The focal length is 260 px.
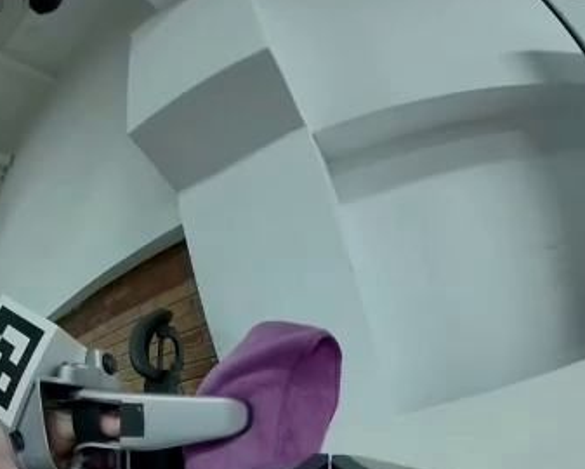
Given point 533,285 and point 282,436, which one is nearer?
point 282,436

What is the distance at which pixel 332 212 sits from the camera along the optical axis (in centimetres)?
59.4

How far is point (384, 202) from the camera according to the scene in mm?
733

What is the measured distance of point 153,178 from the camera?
882 millimetres

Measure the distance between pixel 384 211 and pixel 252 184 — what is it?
360mm

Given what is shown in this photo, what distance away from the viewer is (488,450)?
0.746 feet

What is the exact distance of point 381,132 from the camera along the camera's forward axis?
730 mm

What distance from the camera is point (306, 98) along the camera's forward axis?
70.7 cm

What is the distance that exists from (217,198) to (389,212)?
0.460 meters

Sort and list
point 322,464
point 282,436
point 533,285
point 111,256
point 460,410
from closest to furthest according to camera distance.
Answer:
point 322,464 → point 282,436 → point 460,410 → point 533,285 → point 111,256

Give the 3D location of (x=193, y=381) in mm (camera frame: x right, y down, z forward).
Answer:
(-377, 501, 827)

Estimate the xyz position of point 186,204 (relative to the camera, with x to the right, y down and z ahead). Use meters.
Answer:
(-0.287, -0.090, 0.732)

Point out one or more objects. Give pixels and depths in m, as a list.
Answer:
- brick wall [141, 304]: 0.967 m

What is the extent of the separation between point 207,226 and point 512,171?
867 mm

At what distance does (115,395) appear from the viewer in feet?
0.398

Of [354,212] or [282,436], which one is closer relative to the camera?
[282,436]

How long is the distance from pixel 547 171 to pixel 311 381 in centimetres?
91.9

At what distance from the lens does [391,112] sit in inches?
25.46
